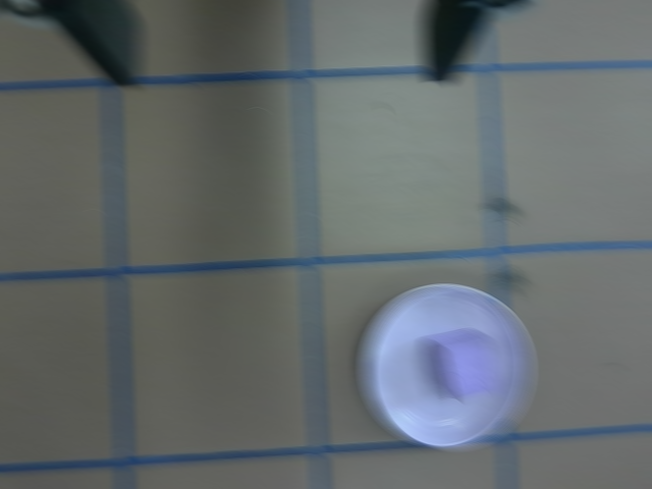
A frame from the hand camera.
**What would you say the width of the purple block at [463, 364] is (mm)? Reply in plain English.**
The purple block at [463, 364] has a width of 75 mm.

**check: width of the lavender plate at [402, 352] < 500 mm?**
Yes

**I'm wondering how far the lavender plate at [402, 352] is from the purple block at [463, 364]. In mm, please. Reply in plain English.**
The estimated distance from the lavender plate at [402, 352] to the purple block at [463, 364] is 83 mm.

